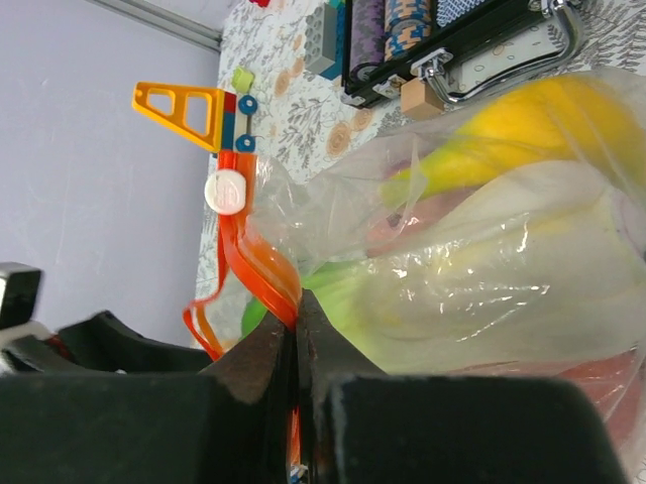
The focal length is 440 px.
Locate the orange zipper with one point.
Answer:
(255,257)

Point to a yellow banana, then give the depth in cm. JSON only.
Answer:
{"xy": [533, 121], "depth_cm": 19.1}

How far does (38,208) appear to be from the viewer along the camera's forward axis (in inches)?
27.13

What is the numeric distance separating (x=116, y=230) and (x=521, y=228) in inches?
28.96

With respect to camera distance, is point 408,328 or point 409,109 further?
point 409,109

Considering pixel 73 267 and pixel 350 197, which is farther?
pixel 73 267

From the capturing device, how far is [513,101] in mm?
199

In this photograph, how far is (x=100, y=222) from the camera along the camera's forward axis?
2.443 feet

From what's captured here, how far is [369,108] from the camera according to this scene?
0.427 meters

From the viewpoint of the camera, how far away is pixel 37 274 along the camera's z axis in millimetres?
306

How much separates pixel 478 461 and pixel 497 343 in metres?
0.165

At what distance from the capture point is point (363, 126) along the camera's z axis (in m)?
0.441

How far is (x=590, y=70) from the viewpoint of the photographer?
0.268 m

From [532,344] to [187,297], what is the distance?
73.1 cm

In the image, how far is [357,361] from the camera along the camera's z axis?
8.6 centimetres

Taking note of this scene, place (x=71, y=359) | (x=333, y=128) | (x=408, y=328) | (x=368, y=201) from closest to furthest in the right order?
(x=408, y=328)
(x=368, y=201)
(x=71, y=359)
(x=333, y=128)

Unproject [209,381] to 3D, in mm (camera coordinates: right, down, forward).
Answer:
(-9, 11, 34)

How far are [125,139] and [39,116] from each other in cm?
13.9

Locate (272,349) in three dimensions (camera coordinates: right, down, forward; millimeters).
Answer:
(-11, 23, 92)
